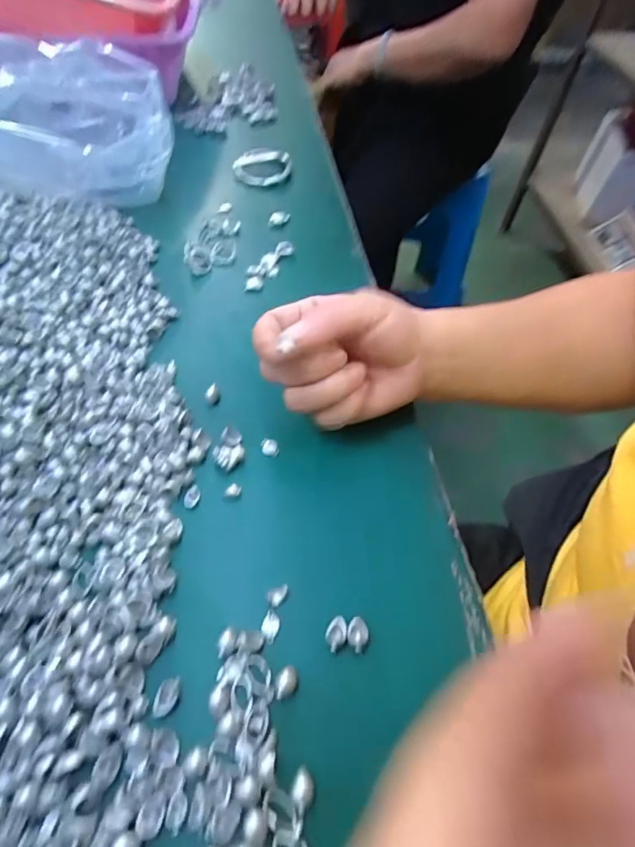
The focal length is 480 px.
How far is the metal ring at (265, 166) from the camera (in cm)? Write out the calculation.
Edge pixels: (231, 168), (292, 168)
Real size ≈ 6.4 cm
Size in pixels = 292 − 231 = 61 px
Distance from the camera = focal length × real size ÷ size in pixels = 480 × 6.4 ÷ 61 = 50.4 cm
